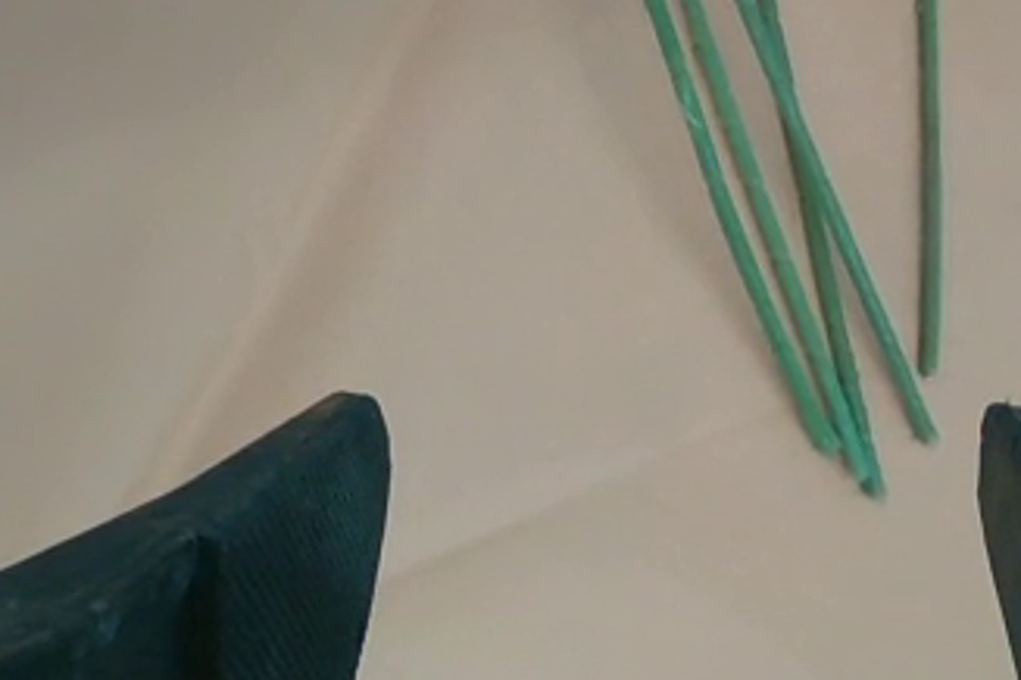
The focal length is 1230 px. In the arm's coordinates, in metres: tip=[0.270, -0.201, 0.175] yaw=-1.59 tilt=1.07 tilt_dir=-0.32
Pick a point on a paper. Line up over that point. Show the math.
Paper: at (170, 73)
Spot straight below the gripper: (362, 422)
Gap right in the picture ≈ -0.048 m
Gap up in the picture ≈ 0.079 m
Picture right, in the arm's axes = (cos(yaw), sin(yaw)) = (cos(-1.59), sin(-1.59)) = (-0.019, -1.000)
Picture up, in the arm's axes = (-sin(yaw), cos(yaw)) = (1.000, -0.019)
Move = gap right · picture right + gap up · picture up = -0.048 · (-0.019, -1.000) + 0.079 · (1.000, -0.019) = (0.080, 0.046) m
New position = tip + move = (0.270, -0.201) + (0.080, 0.046) = (0.350, -0.155) m
Length of the move = √(0.080² + 0.046²) = 0.092 m
Lined up already (within 0.02 m)? 0.092 ≥ 0.02, so no
